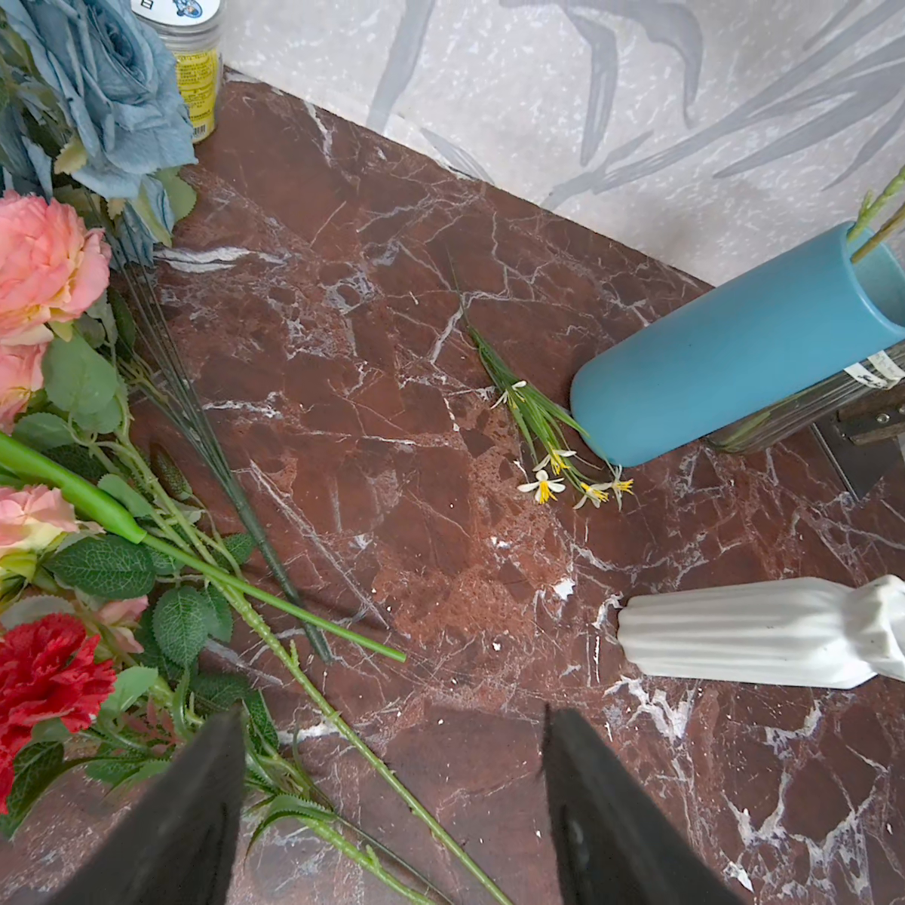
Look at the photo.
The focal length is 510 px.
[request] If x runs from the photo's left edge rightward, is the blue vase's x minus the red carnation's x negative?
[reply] no
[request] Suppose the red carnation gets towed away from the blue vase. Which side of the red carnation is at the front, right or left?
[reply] left
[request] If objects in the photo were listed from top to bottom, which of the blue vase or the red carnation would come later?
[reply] the red carnation
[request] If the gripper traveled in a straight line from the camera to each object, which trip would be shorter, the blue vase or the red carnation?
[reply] the red carnation
